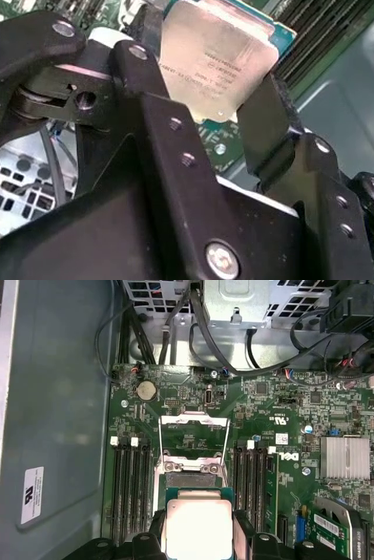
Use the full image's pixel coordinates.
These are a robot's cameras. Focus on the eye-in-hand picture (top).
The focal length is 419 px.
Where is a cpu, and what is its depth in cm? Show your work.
Pixel: (219, 54)
Opposite edges: (160, 24), (260, 81)
Span in the image = √((260 − 160)² + (81 − 24)²) = 115 px
Physical span ≈ 4.2 cm
Distance = focal length × physical span / span in the image = 419 × 4.2 / 115 = 15.3 cm
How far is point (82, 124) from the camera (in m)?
0.107
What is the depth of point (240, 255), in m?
0.064
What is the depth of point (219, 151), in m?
0.293
